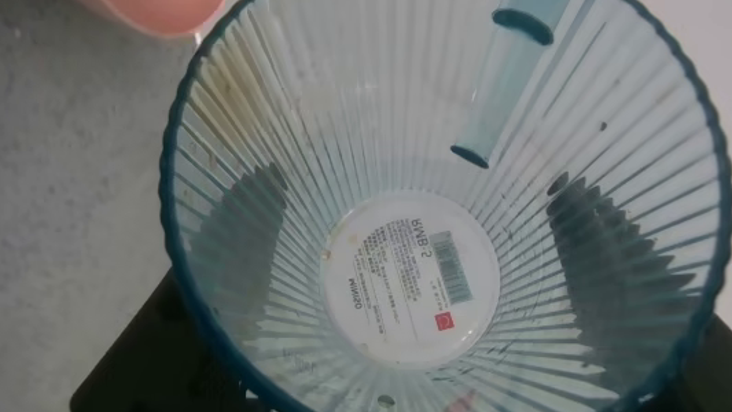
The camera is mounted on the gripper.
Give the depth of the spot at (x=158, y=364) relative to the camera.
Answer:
2.8in
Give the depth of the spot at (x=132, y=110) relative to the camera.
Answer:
13.9in
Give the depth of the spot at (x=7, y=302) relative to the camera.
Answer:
11.5in
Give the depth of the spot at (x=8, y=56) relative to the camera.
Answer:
10.2in
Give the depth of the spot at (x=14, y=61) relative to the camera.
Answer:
10.3in
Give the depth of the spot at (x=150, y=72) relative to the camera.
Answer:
14.2in
